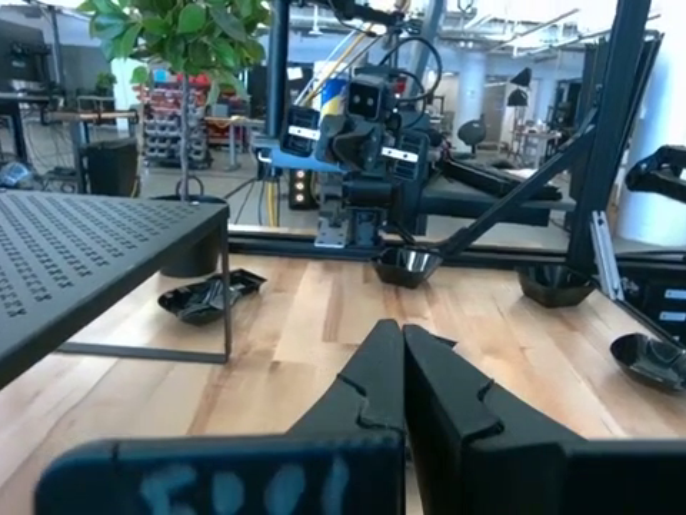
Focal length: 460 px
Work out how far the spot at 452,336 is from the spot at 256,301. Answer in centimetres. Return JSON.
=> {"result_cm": 24.1}
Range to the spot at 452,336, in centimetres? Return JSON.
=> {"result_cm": 52.1}
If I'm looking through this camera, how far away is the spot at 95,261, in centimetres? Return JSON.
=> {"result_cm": 26.2}
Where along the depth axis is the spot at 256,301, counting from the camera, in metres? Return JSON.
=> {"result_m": 0.580}
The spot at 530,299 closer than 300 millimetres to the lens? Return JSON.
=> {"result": false}
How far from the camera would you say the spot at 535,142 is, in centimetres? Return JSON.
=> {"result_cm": 357.8}
